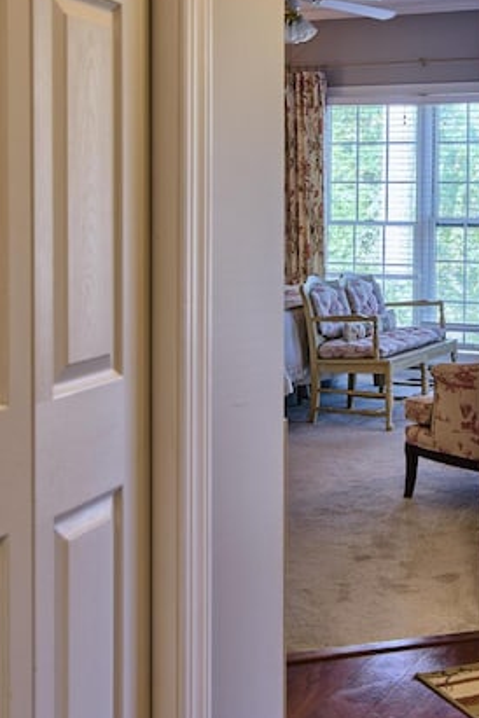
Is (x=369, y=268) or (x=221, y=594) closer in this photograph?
(x=221, y=594)

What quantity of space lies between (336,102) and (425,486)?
358cm

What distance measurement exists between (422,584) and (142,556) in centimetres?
203

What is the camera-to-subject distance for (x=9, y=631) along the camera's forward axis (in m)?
1.60

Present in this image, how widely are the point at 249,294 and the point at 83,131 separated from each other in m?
0.54

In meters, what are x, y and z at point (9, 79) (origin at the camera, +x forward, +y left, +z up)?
(1.46, 0.32, 0.39)

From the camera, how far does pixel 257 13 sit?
6.48 feet

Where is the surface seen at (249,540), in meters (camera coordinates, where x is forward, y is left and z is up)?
(2.12, -0.02, -0.35)

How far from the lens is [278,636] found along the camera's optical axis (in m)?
2.25

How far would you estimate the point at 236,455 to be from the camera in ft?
6.76

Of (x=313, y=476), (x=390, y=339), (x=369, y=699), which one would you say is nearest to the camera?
(x=369, y=699)

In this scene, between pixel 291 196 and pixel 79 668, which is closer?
pixel 79 668

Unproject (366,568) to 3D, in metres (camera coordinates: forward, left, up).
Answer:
(3.94, -0.47, -0.75)

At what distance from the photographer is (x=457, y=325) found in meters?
7.47

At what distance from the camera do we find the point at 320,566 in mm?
3969

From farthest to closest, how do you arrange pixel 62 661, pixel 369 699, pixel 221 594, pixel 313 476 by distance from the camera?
pixel 313 476
pixel 369 699
pixel 221 594
pixel 62 661

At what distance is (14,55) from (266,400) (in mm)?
922

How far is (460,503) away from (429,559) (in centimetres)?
82

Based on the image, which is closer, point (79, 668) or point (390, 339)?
point (79, 668)

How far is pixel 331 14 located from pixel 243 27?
5.86 metres

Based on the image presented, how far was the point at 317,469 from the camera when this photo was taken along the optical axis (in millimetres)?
5435

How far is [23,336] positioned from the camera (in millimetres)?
1552

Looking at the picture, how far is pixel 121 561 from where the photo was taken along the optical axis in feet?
6.12
